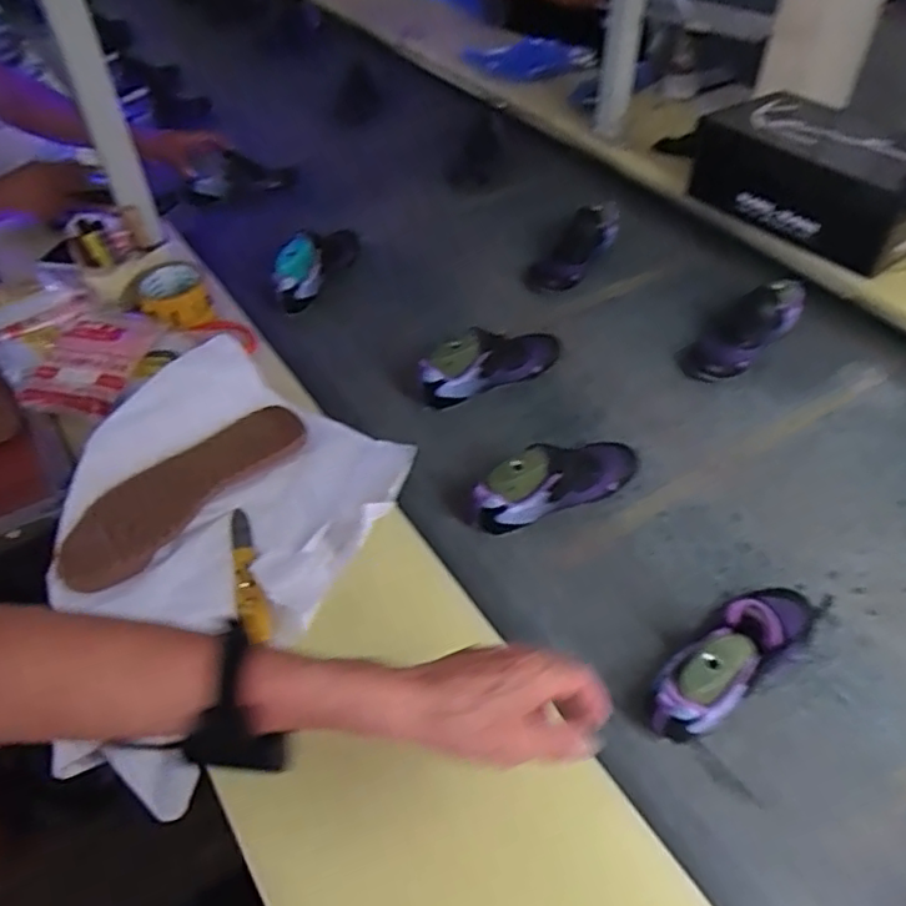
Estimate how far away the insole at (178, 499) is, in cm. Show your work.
Opposite edges: (61, 579), (284, 407)
Real size across the view ~ 29.4 cm
Apparent size = sqrt((284 - 61)**2 + (579 - 407)**2) = 282 px
Focal length ~ 740 px
Distance from the camera = focal length * real size / apparent size = 740 * 29.4 / 282 = 77.1 cm
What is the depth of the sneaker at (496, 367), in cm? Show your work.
Opposite edges: (420, 386), (558, 338)
Real size across the view ~ 19.1 cm
Apparent size = sqrt((558 - 420)**2 + (386 - 338)**2) = 146 px
Distance from the camera = focal length * real size / apparent size = 740 * 19.1 / 146 = 96.8 cm
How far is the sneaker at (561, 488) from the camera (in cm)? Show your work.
Opposite edges: (472, 506), (632, 449)
Real size across the view ~ 19.1 cm
Apparent size = sqrt((632 - 472)**2 + (506 - 449)**2) = 170 px
Distance from the camera = focal length * real size / apparent size = 740 * 19.1 / 170 = 83.1 cm
